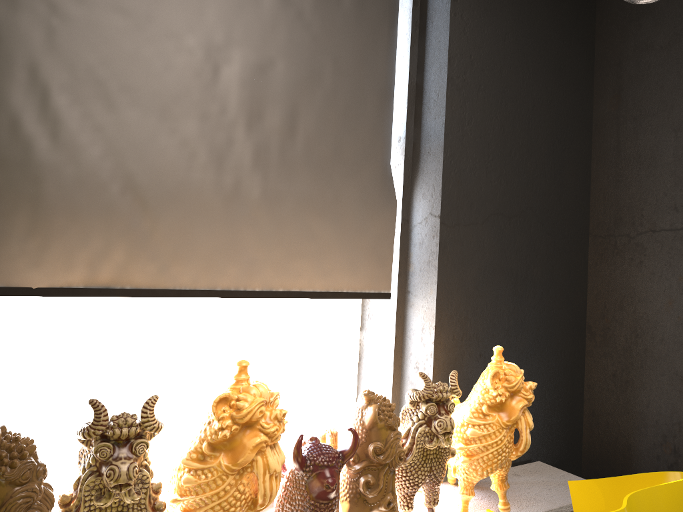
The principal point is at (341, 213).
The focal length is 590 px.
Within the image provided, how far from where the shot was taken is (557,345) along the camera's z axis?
10.1 feet

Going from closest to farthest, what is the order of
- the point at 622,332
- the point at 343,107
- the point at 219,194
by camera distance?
the point at 219,194
the point at 343,107
the point at 622,332

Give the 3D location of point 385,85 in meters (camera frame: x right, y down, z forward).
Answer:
(0.21, -0.60, 2.77)

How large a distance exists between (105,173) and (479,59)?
5.77ft

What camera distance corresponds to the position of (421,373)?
2043mm

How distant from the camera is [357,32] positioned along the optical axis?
8.81ft

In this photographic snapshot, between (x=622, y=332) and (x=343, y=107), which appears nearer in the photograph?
(x=343, y=107)

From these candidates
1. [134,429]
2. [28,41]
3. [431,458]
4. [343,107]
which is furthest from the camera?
[343,107]

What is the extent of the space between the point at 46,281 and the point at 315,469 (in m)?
1.07

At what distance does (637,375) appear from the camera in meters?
2.96

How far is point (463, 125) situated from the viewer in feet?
8.98

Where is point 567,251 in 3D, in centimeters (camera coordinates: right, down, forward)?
(120, 20, 314)

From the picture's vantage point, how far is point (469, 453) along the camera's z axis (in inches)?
85.7

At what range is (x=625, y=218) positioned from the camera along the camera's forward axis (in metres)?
3.08

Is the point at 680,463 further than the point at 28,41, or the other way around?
the point at 680,463

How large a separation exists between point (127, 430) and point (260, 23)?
1640 mm

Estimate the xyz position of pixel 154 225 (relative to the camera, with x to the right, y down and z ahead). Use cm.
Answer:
(-68, 5, 216)

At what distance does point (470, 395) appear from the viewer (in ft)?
7.42

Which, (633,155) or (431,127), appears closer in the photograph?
(431,127)

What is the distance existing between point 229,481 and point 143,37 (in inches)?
60.4

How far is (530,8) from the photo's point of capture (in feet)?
9.91

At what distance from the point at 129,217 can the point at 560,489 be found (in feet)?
7.00

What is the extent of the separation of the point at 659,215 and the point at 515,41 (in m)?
1.12
